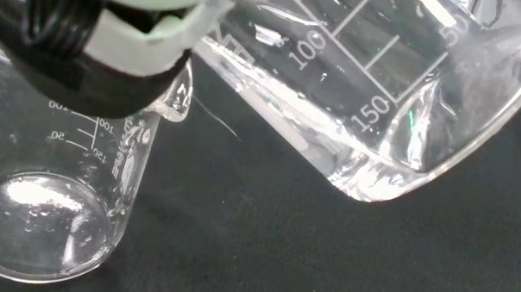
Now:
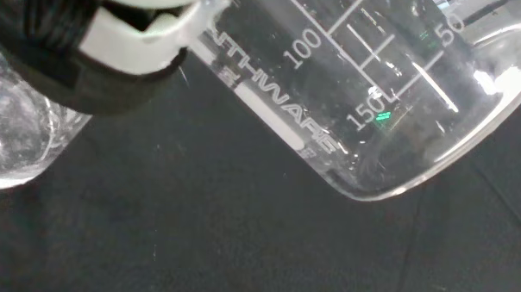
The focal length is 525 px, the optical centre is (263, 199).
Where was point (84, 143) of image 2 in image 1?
[150, 215]
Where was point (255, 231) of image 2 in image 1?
[348, 261]
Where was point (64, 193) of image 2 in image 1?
[140, 266]
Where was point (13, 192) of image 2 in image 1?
[90, 277]
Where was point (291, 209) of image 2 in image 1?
[380, 232]
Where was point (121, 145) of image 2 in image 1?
[186, 209]
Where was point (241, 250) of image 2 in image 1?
[338, 284]
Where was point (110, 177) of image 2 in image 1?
[182, 241]
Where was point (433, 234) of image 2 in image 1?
out of view
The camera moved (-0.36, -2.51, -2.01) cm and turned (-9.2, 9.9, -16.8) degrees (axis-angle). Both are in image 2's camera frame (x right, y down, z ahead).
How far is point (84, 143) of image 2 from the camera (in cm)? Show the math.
Same point in image 1: (150, 215)
Lens distortion: small
Without the rotation = (150, 215) rotated by (9.2, -9.9, 16.8) degrees = (62, 80)
Shift in y = 80 - 143 = -63 px
Pixels from centre = 80 - 199 = -119 px
Depth = (focal length × move down - pixels from centre × move ahead) / shift = (525 × (-2.51) - (-119) × (-2.01)) / (-63) = (-1317.75 - 239.19) / (-63) = -1556.94 / (-63) = 24.7 cm
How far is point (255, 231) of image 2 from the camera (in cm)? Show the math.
Same point in image 1: (348, 261)
Lens distortion: small
Without the rotation = (348, 261) rotated by (9.2, -9.9, 16.8) degrees = (248, 186)
Shift in y = 186 - 231 = -45 px
Pixels from centre = 186 - 199 = -13 px
Depth = (focal length × move down - pixels from centre × move ahead) / shift = (525 × (-2.51) - (-13) × (-2.01)) / (-45) = (-1317.75 - 26.13) / (-45) = -1343.88 / (-45) = 29.9 cm
